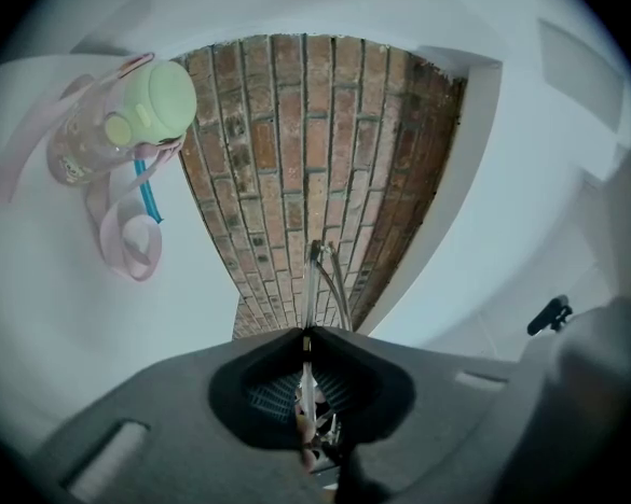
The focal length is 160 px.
Question: Let me know the depth of point [371, 318]. (Unit: cm)
Answer: around 100.3 cm

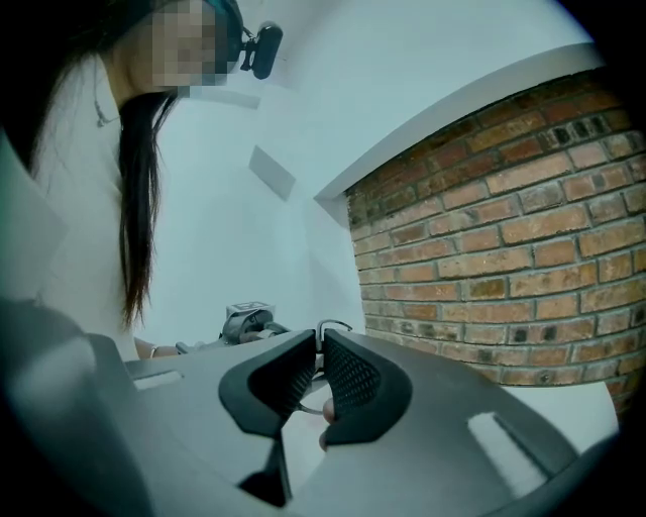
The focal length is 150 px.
Question: Let me know the depth of point [311, 292]. (Unit: cm)
Answer: around 53.5 cm

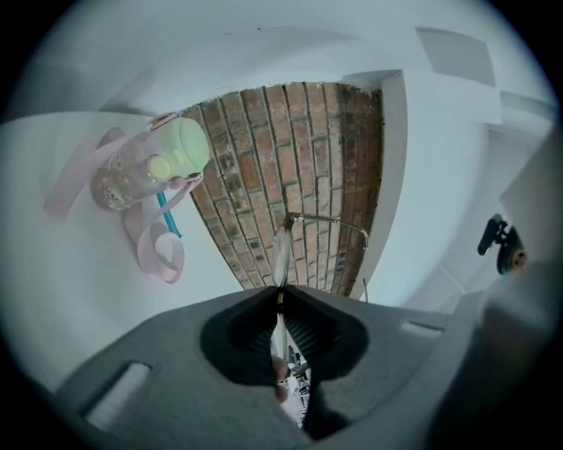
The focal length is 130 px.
Question: Let me know the depth of point [173, 301]. (Unit: cm)
Answer: around 22.8 cm

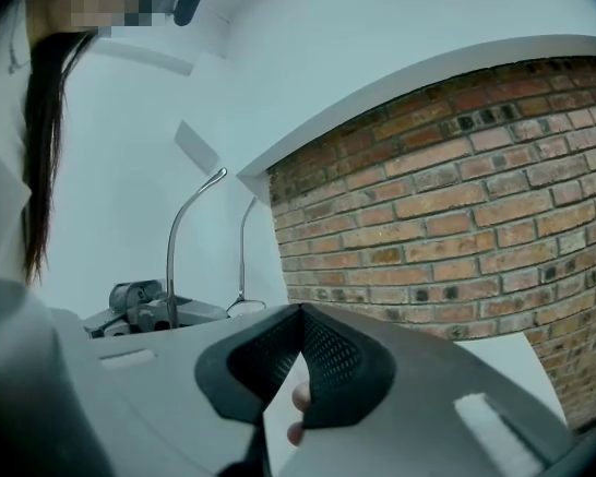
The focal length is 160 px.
Question: Let me know the depth of point [219, 150]. (Unit: cm)
Answer: around 60.9 cm

